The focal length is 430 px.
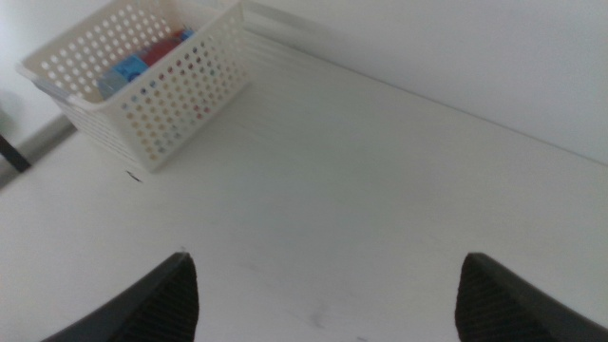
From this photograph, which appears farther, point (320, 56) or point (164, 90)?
point (320, 56)

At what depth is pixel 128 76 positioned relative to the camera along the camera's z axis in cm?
64.3

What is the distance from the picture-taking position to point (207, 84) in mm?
631

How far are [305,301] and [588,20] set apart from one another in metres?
0.422

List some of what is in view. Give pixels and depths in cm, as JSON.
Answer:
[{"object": "blue label", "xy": [128, 70], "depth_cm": 64.9}]

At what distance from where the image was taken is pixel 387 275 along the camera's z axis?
0.478 meters

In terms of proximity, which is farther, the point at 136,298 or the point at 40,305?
the point at 40,305

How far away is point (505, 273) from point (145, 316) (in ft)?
0.266

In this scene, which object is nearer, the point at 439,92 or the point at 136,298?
the point at 136,298

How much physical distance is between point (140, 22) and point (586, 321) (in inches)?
28.81

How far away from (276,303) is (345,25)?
0.425 m

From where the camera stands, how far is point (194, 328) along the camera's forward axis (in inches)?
4.60

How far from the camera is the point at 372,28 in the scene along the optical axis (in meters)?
0.631

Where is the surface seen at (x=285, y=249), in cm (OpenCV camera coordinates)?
(-1.5, 9.1, 51.0)

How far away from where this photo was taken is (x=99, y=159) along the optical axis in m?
0.635

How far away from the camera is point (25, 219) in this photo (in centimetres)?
57.6

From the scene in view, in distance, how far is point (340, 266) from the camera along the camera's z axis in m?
0.490

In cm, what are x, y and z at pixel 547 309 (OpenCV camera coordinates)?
(4.9, 2.7, 8.5)
